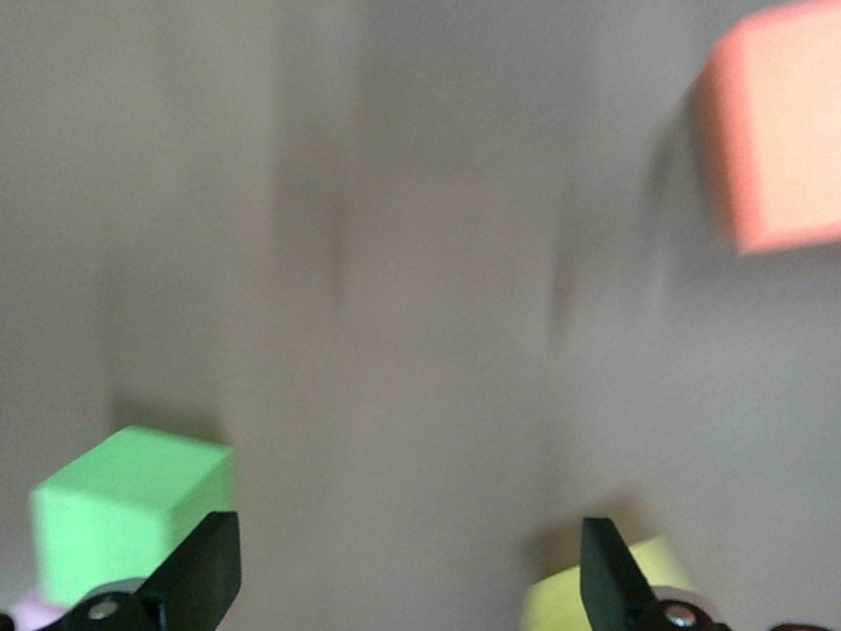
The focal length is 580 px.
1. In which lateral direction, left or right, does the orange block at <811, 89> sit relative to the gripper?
Right.
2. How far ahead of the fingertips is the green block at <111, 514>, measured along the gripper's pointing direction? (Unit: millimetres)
~84 millimetres.
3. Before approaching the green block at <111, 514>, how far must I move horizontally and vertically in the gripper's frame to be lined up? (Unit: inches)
Left 5.4 inches / down 1.1 inches.
